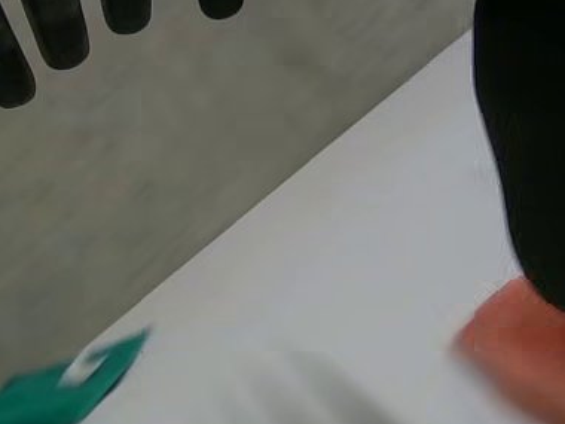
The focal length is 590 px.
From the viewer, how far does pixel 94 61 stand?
0.621 metres

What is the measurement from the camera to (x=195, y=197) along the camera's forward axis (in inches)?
26.79

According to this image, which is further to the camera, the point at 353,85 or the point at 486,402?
the point at 353,85

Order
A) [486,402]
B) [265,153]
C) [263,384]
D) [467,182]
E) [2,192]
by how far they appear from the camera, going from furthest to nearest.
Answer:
[265,153]
[2,192]
[467,182]
[263,384]
[486,402]

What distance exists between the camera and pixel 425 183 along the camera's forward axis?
1.548ft

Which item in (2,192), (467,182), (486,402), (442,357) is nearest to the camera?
(486,402)

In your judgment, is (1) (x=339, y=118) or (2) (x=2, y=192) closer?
(2) (x=2, y=192)

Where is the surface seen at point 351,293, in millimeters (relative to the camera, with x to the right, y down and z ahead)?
(46, 55, 396)

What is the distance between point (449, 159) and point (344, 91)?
27.7 centimetres

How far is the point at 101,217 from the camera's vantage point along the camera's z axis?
0.644 metres

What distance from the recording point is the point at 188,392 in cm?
41.7

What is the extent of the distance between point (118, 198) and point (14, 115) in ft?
0.459

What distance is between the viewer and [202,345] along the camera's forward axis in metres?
0.467

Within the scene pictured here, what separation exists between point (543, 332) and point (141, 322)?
1.422 feet

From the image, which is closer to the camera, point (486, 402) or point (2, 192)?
point (486, 402)

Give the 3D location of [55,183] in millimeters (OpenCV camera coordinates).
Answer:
(-248, -31, 622)

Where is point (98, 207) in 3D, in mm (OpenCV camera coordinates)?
(-206, -5, 642)

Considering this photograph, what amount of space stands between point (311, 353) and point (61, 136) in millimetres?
399

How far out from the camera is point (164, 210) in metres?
0.669

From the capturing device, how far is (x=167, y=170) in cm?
66.5

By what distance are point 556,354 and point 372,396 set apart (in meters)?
0.091

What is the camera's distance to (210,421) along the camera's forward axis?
0.368 m

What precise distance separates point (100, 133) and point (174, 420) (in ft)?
1.166
